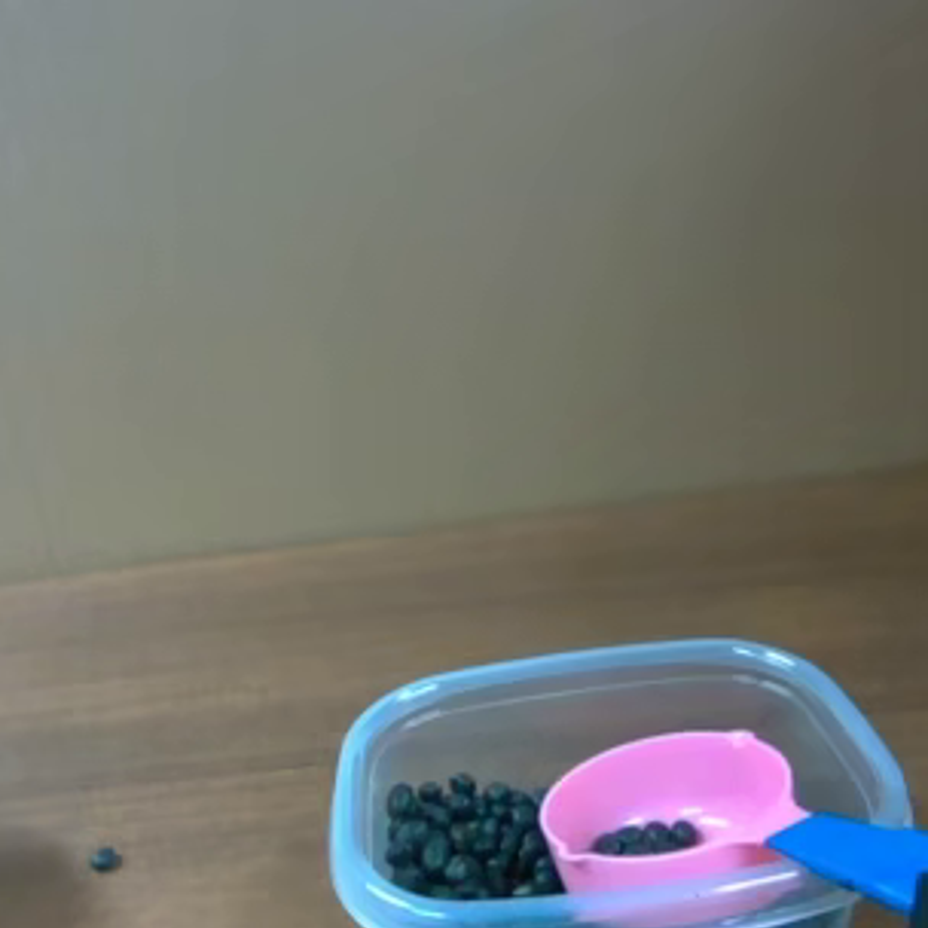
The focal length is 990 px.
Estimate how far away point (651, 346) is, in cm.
59.8
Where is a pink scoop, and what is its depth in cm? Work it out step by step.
Pixel: (712, 779)
Endpoints: (545, 830), (791, 786)
Size in pixels = √((791 - 545)² + (830 - 786)²) = 250 px
Actual size ≈ 7.7 cm
Distance = focal length × actual size / size in pixels = 990 × 7.7 / 250 = 30.5 cm
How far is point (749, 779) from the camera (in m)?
0.31
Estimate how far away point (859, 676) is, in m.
0.44
